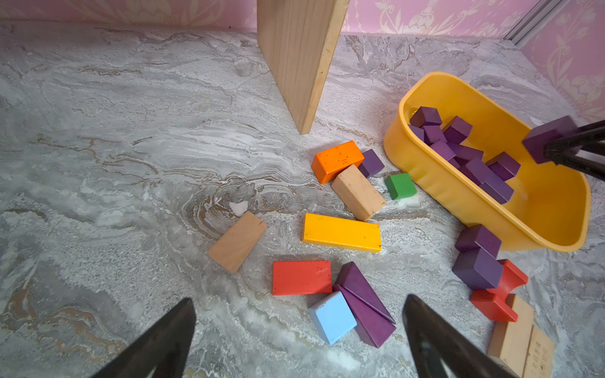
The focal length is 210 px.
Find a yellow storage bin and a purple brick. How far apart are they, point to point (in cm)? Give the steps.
Yellow storage bin: at (543, 218), depth ≈ 28.4 cm
Purple brick: at (477, 268), depth ≈ 23.5 cm
Difference in the image plane ≈ 13.6 cm
Depth difference = 28.4 − 23.5 = 4.9 cm
Total distance = √(difference in the image plane² + depth difference²) = √(13.6² + 4.9²) = 14.5 cm
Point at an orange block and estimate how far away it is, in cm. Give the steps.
Position in the image: (331, 162)
Opposite edges: (314, 172), (359, 149)
Size in the image = √((359 − 314)² + (172 − 149)²) = 51 px
Actual size ≈ 6.5 cm
Distance = focal length × actual size / size in the image = 210 × 6.5 / 51 = 26.8 cm
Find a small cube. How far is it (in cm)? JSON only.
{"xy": [332, 317], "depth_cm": 19.1}
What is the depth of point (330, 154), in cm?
26.6
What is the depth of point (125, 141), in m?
0.258
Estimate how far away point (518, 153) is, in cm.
31.9
